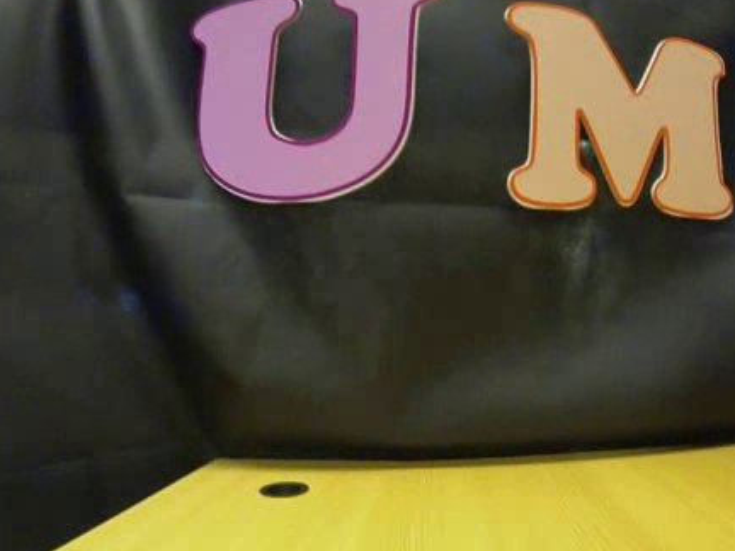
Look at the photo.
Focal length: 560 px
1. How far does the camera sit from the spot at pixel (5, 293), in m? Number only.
0.514
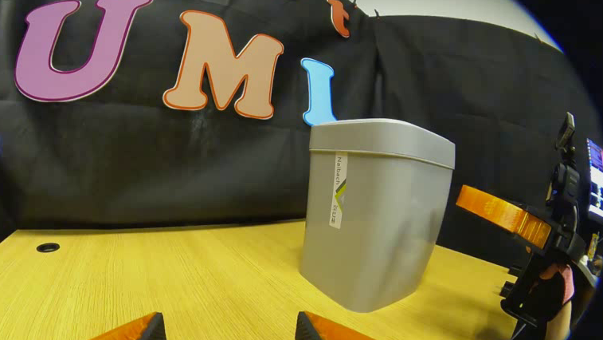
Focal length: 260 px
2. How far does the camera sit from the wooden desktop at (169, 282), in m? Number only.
0.305
